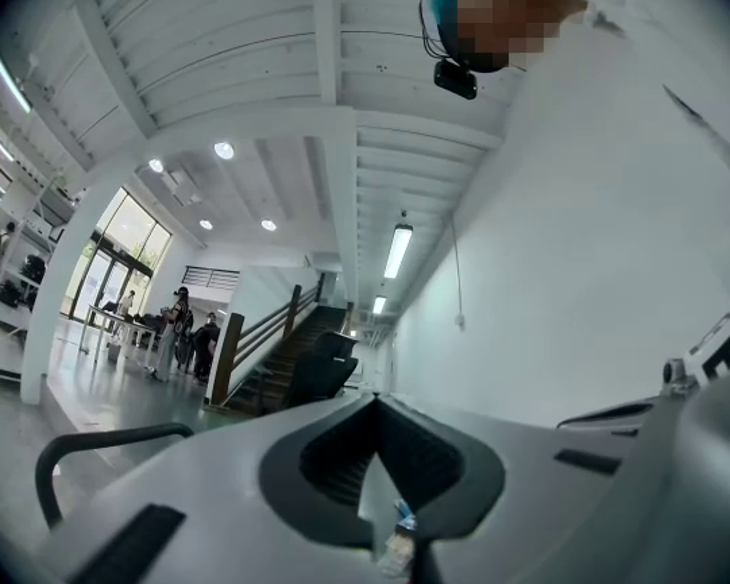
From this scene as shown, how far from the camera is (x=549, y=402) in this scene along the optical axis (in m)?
0.607

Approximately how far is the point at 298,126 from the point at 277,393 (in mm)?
3339

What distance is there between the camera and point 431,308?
102.53 inches

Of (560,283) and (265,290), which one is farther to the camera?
(265,290)

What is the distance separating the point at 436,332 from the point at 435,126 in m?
2.019

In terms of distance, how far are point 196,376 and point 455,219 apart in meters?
4.918

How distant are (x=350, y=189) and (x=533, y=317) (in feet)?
5.859

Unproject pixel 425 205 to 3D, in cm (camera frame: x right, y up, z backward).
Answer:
(66.1, 96.1, -209.1)

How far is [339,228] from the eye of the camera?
7.880 feet

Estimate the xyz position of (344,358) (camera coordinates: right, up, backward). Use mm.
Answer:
(-140, -447, -1337)

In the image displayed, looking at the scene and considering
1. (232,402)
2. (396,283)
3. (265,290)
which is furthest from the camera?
(396,283)

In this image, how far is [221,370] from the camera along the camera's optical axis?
7.375 feet

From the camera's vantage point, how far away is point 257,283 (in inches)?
122.15

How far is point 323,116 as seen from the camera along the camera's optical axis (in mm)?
1142

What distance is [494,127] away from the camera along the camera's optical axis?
1.100 meters

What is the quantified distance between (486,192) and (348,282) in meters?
2.832

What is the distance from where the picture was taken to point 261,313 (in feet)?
10.702

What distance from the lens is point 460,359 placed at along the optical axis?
1.557m

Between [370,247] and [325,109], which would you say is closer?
[325,109]

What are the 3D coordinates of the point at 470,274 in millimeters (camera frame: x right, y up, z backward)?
(883, 151, -1579)

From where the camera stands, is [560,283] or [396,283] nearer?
[560,283]

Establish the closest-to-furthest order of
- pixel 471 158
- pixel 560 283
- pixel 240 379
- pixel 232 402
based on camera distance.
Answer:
pixel 560 283 → pixel 471 158 → pixel 232 402 → pixel 240 379

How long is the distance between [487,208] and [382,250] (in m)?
1.813
